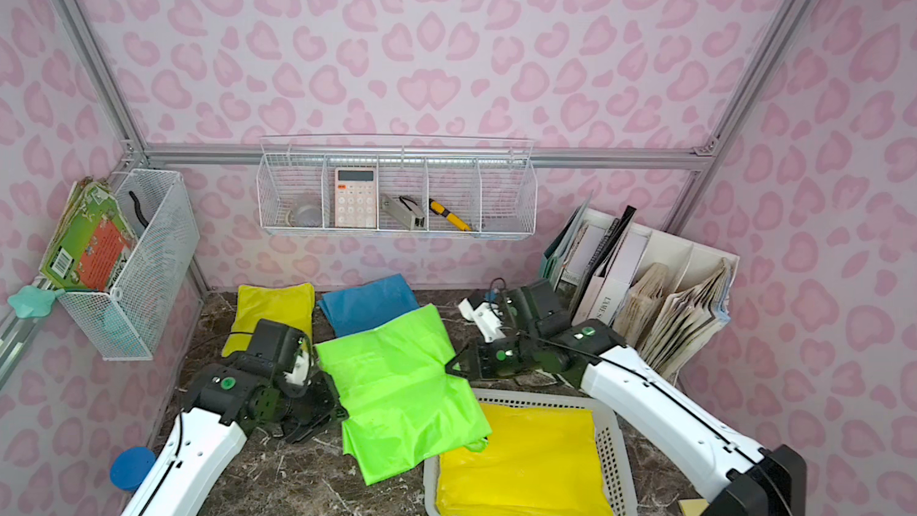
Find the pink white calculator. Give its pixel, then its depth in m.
(355, 185), 0.966 m
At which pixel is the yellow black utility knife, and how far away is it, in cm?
(437, 206), 101.1 cm
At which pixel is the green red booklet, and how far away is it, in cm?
(94, 236), 74.8 cm
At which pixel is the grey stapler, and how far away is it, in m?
(410, 215), 0.908 m
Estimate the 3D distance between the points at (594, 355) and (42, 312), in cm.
73.7
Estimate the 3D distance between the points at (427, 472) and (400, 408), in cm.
15.1
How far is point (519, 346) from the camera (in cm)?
66.5
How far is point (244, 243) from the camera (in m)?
1.169
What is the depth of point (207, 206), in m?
1.093
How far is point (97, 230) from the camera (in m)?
0.751
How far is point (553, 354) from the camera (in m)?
0.574
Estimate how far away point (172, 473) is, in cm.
44.4
